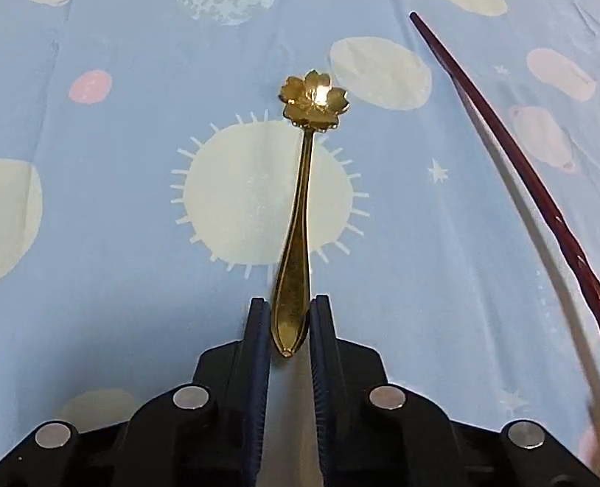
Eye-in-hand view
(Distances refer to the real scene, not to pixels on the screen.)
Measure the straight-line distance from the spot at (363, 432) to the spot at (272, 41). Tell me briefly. Straight line: 17.6cm.
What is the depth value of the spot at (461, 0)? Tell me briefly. Depth: 24.2cm.
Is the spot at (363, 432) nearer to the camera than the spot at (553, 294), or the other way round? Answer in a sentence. That would be the spot at (363, 432).
